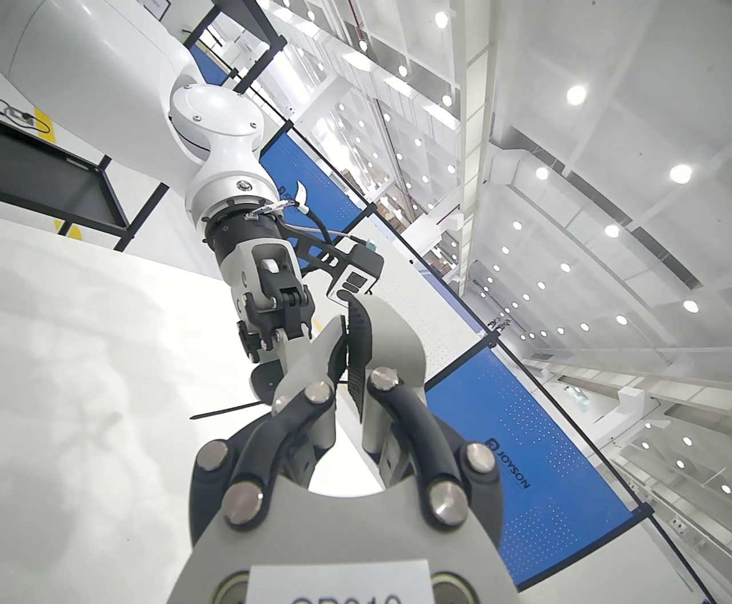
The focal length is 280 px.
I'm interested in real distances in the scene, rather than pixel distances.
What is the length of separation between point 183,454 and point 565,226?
19.365ft

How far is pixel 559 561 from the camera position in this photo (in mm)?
1537

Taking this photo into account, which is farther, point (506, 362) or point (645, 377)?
point (645, 377)

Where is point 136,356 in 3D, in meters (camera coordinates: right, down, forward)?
(-0.269, 0.072, 0.335)

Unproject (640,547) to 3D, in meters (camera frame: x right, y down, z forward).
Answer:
(1.564, 1.387, 1.375)

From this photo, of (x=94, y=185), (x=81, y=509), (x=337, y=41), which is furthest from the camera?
(x=337, y=41)

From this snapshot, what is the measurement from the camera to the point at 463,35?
3063 mm

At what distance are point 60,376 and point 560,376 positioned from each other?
8.080m

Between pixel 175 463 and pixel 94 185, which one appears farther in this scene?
pixel 94 185

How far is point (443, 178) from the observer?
227.41 inches

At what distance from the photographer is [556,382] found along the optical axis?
6394 mm

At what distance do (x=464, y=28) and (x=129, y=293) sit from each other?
4.266m

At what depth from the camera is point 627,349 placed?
5444 mm

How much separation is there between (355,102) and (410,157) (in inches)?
61.93

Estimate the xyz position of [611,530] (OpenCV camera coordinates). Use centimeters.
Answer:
(138.9, 128.2, 141.6)

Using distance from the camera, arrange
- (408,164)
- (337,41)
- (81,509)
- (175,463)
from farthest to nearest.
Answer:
(408,164) → (337,41) → (175,463) → (81,509)

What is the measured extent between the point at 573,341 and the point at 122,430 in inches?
335.55

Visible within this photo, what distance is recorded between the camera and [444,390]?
182.1 cm

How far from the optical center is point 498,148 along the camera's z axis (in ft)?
15.102

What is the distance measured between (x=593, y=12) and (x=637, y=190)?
2.151m

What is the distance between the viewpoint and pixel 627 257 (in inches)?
162.55

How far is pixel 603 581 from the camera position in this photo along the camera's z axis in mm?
1420

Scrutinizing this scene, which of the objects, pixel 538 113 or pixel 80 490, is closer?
pixel 80 490
